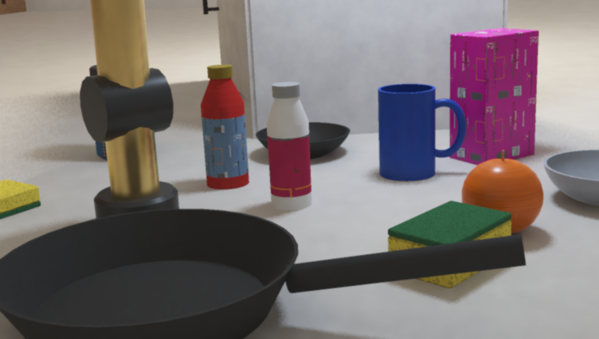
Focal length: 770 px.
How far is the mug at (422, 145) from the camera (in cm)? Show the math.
Actual size ≈ 12.1 cm
Edges: (421, 84), (423, 179)
Size in pixels = √((423 − 421)² + (179 − 84)²) = 95 px
Distance = focal length × actual size / size in pixels = 770 × 12.1 / 95 = 98.1 cm
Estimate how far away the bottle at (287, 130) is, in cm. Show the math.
Actual size ≈ 13.9 cm
Edges: (285, 82), (291, 209)
Size in pixels = √((291 − 285)² + (209 − 82)²) = 127 px
Distance = focal length × actual size / size in pixels = 770 × 13.9 / 127 = 84.3 cm
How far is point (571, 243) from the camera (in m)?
0.72
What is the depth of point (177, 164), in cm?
106.3
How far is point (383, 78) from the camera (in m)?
1.17
